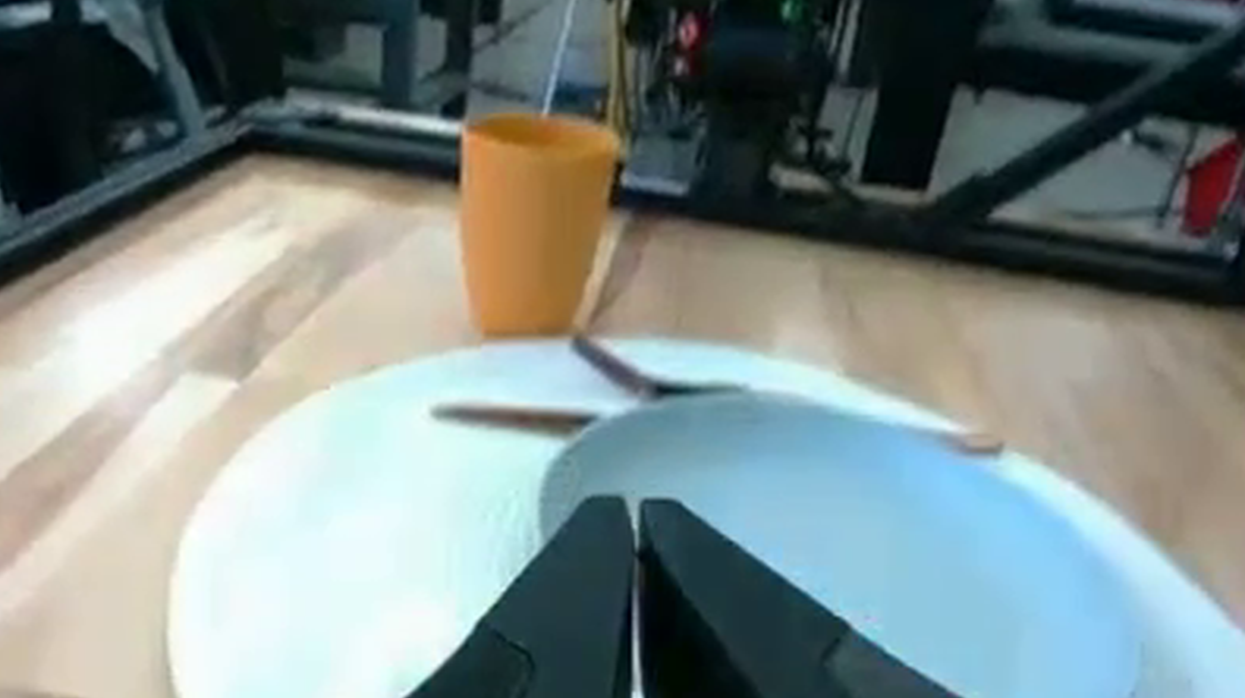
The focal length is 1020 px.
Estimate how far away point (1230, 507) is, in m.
0.416
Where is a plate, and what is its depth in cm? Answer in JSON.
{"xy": [932, 554], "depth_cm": 34.6}
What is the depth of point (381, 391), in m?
0.413
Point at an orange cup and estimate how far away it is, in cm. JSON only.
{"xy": [536, 158], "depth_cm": 47.3}
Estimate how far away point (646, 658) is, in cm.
9.3
